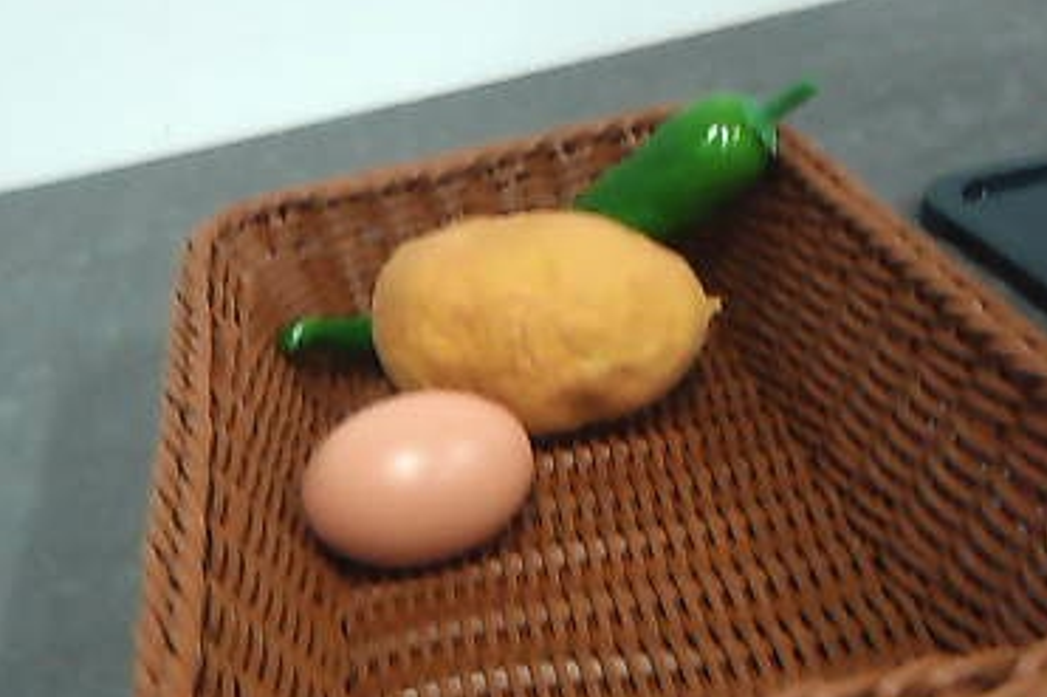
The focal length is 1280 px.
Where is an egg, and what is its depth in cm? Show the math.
Location: (416, 478)
Edges: (305, 517), (529, 442)
Apparent size = sqrt((529 - 305)^2 + (517 - 442)^2) = 236 px
Real size ≈ 5.9 cm
Depth = focal length * real size / apparent size = 1280 * 5.9 / 236 = 32.0 cm
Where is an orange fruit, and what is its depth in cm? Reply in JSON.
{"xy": [546, 317], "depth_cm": 33.5}
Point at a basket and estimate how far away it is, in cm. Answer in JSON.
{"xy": [266, 627], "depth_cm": 27.9}
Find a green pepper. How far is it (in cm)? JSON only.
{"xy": [690, 156], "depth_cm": 38.0}
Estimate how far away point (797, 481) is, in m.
0.33
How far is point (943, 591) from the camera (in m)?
0.28
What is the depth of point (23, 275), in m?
0.60
